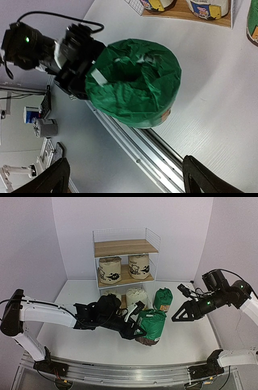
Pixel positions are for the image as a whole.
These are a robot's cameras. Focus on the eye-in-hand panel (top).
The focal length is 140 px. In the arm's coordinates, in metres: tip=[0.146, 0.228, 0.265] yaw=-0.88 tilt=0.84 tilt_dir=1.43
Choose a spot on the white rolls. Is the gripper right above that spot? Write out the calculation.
White rolls: pixel (201, 8)
Spot straight below the gripper: (192, 127)
Offset right in the picture ≈ 0.074 m
Offset up in the picture ≈ 0.268 m
Picture right, in the arm's axes = (cos(yaw), sin(yaw)) = (cos(-0.88), sin(-0.88)) = (0.637, -0.771)
Picture up, in the arm's axes = (-sin(yaw), cos(yaw)) = (0.771, 0.637)
Move = offset right · picture right + offset up · picture up = 0.074 · (0.637, -0.771) + 0.268 · (0.771, 0.637) = (0.254, 0.114) m
Target = tip + move = (0.146, 0.228) + (0.254, 0.114) = (0.400, 0.342) m
Distance to move = √(0.254² + 0.114²) = 0.278 m
Lined up (within 0.02 m)? 0.278 ≥ 0.02, so no
